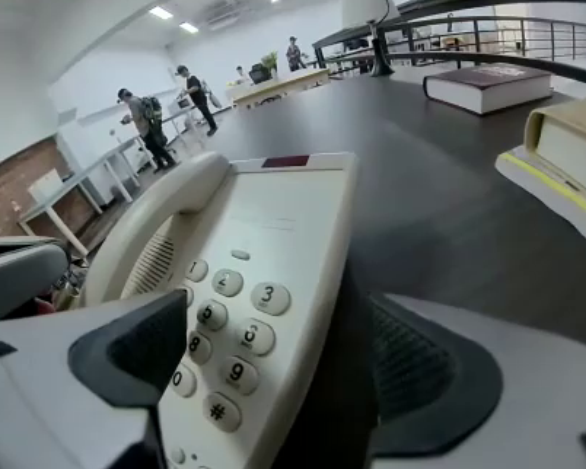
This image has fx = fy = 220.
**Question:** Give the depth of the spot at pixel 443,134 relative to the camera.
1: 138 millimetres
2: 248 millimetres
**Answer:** 2

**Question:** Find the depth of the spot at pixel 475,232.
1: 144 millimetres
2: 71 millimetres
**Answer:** 1

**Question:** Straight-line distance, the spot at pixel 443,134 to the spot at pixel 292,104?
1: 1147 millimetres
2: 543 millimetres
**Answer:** 2

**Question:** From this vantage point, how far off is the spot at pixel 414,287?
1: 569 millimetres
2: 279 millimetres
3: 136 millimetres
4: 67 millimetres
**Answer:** 3

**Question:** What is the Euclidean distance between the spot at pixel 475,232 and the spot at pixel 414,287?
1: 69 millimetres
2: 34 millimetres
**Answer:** 1

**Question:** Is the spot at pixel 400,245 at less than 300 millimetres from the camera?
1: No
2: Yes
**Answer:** 2

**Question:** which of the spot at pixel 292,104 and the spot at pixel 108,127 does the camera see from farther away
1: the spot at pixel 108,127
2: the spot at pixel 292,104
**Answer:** 1

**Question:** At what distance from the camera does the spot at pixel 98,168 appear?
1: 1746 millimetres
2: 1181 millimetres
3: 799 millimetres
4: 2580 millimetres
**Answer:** 4

